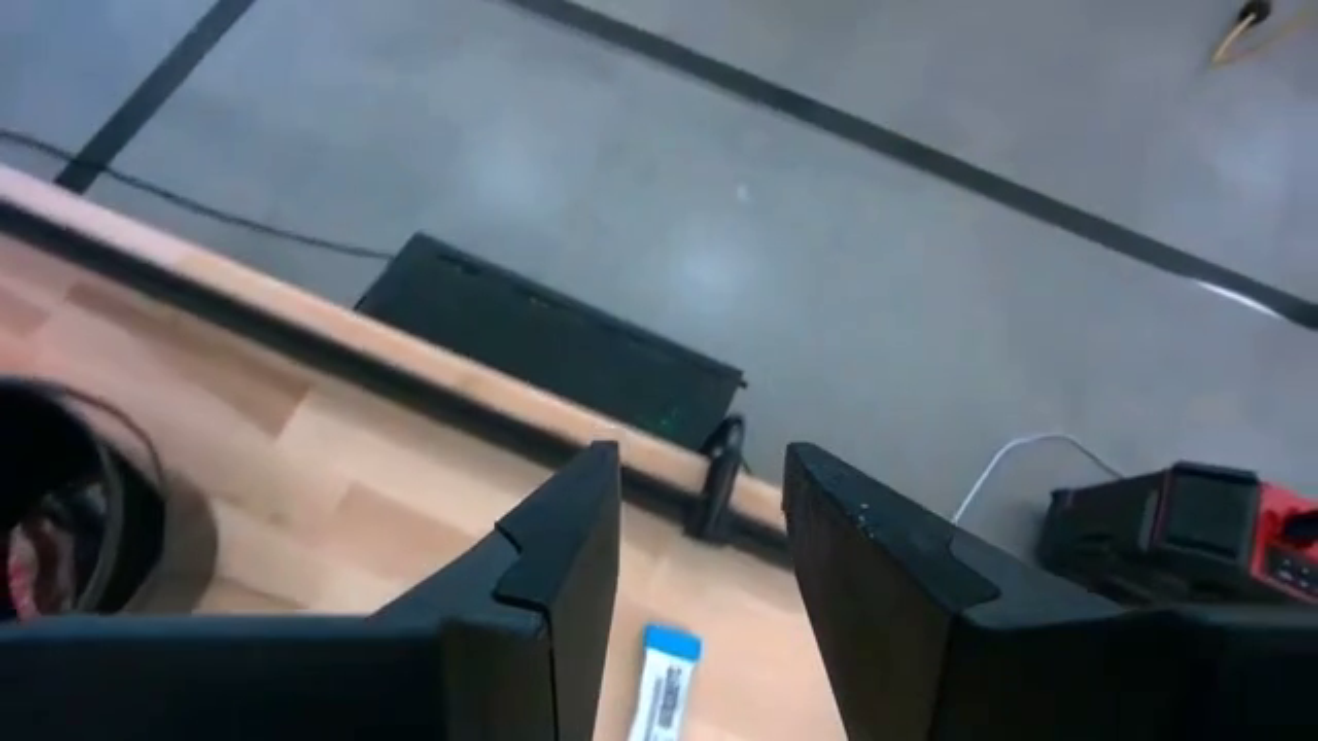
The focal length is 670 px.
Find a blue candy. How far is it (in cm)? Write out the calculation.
Pixel: (664, 686)
Edges: (638, 680), (689, 688)
Apparent size = √((689 - 638)² + (688 - 680)²) = 52 px
Physical size ≈ 2.9 cm
Depth = focal length · physical size / apparent size = 670 · 2.9 / 52 = 37.4 cm
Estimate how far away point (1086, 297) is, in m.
1.46
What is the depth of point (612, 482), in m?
0.09
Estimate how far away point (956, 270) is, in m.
1.46
